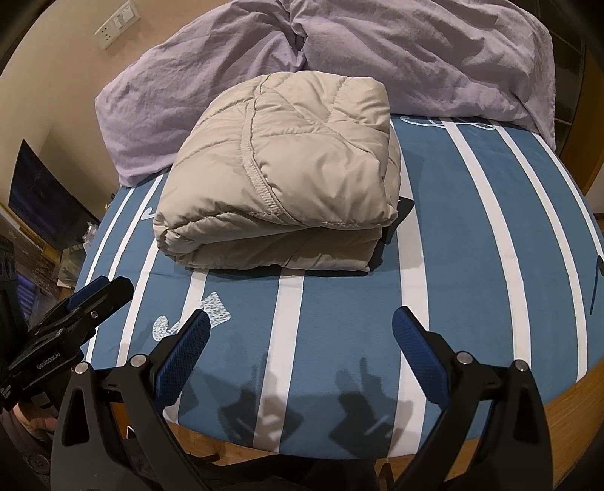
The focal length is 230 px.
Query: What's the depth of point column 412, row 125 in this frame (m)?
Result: 0.349m.
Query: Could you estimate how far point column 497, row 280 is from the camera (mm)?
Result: 198mm.
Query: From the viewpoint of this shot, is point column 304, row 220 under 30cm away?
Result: Yes.
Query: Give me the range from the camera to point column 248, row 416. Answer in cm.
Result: 19.3cm.
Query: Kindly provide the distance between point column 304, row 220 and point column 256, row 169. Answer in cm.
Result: 6.1cm.
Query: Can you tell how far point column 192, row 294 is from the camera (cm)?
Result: 27.5cm.
